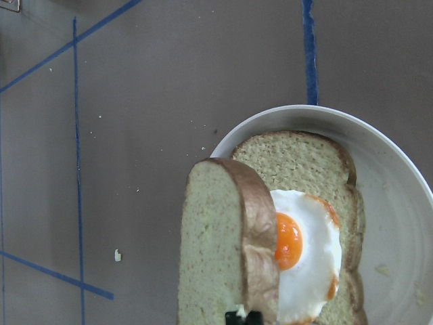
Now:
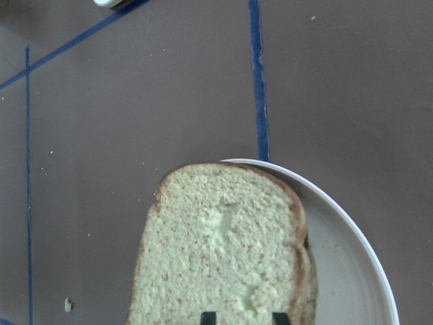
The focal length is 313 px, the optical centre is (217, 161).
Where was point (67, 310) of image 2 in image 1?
[117, 260]
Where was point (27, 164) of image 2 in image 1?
[76, 129]
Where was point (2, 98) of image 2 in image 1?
[50, 69]
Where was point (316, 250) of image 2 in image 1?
[365, 189]
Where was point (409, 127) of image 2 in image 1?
out of view
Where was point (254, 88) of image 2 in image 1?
[304, 41]
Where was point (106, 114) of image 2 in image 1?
[154, 77]
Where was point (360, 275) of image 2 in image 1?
[407, 209]
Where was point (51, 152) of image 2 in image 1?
[100, 117]
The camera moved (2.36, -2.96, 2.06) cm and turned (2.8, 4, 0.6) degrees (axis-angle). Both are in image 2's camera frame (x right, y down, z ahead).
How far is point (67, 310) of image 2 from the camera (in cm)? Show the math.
Match in image 1: (117, 260)
Lens distortion: small
With the camera's turn undone = (117, 260) rotated by (-2.8, -4, -0.6) degrees = (92, 281)
Shift in y = 281 - 310 = -29 px
Pixels from centre = 281 - 161 = 120 px
Depth = (focal length · move down - pixels from centre · move ahead) / shift = (313 · (-2.96) - 120 · 2.06) / (-29) = (-926.48 - 247.2) / (-29) = -1173.68 / (-29) = 40.5 cm
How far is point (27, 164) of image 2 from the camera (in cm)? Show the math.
Match in image 1: (76, 129)
Lens distortion: small
With the camera's turn undone = (76, 129) rotated by (-2.8, -4, -0.6) degrees = (49, 145)
Shift in x = 49 - 27 = 22 px
Pixels from centre = 49 - 217 = -168 px
Depth = (focal length · move right - pixels from centre · move ahead) / shift = (313 · 2.36 - (-168) · 2.06) / 22 = (738.68 - (-346.08)) / 22 = 1084.76 / 22 = 49.3 cm
